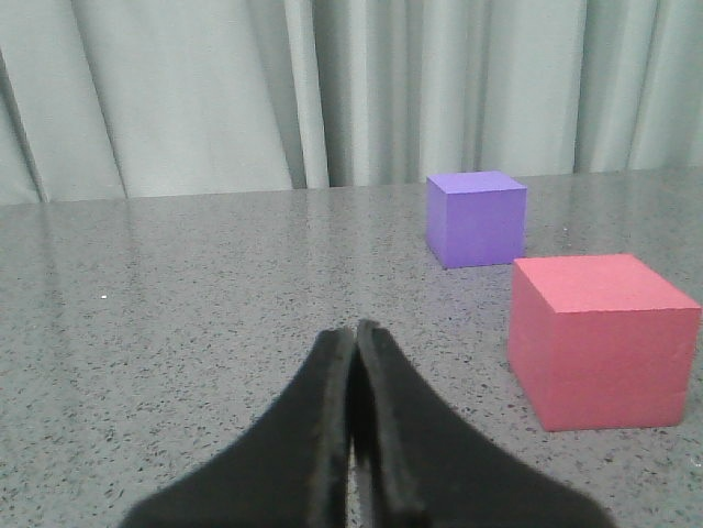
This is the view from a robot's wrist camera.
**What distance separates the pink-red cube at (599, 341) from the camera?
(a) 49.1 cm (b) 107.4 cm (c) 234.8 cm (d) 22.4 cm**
(d)

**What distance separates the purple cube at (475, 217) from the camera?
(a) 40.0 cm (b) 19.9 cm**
(a)

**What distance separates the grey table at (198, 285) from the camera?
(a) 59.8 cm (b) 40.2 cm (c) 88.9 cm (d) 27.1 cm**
(b)

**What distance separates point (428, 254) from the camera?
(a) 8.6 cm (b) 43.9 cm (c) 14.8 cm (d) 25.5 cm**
(b)

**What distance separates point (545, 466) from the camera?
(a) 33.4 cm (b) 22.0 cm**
(b)

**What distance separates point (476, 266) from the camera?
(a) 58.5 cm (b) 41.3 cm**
(b)

